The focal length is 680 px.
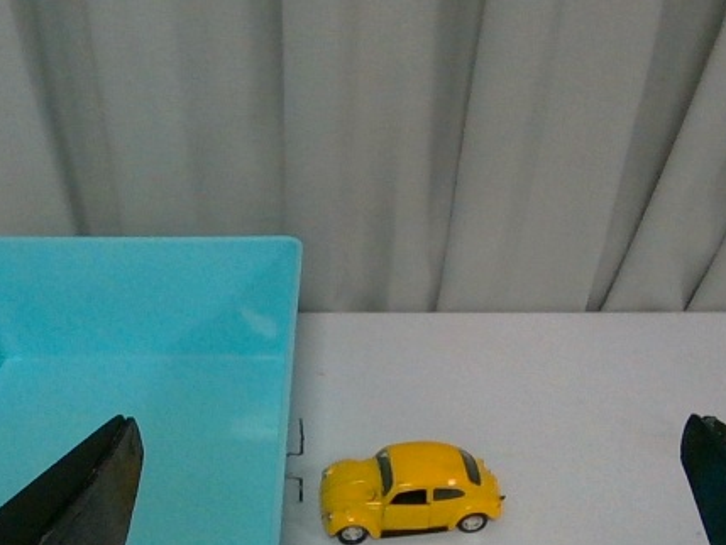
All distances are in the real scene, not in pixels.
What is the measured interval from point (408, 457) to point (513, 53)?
269mm

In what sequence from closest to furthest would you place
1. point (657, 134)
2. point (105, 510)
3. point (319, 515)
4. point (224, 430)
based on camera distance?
point (105, 510) < point (319, 515) < point (224, 430) < point (657, 134)

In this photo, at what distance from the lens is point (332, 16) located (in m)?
0.433

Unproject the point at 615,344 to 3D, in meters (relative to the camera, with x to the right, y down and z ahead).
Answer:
(0.208, 0.060, 0.562)

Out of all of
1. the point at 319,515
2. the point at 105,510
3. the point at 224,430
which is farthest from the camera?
the point at 224,430

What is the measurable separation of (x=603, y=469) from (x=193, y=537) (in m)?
0.261

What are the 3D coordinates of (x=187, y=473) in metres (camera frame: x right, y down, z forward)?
(-0.110, 0.126, 0.418)

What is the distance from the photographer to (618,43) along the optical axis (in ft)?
1.487

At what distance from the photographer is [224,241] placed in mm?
469

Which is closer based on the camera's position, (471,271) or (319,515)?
(319,515)

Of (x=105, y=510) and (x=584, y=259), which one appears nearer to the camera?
(x=105, y=510)

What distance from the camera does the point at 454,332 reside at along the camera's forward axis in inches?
22.24

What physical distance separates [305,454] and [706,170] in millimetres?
366

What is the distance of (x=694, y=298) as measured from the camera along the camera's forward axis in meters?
0.604

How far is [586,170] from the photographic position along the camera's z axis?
0.507m

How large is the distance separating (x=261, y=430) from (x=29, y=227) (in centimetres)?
23.5

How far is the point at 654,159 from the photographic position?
0.522 meters

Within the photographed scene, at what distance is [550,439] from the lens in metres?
0.463

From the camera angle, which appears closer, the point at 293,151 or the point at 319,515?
the point at 319,515

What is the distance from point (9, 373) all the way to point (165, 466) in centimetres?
16.0

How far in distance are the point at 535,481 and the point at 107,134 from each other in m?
0.373

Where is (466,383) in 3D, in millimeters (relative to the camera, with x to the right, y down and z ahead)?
(77, 83, 509)

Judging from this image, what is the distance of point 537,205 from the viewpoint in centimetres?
52.2
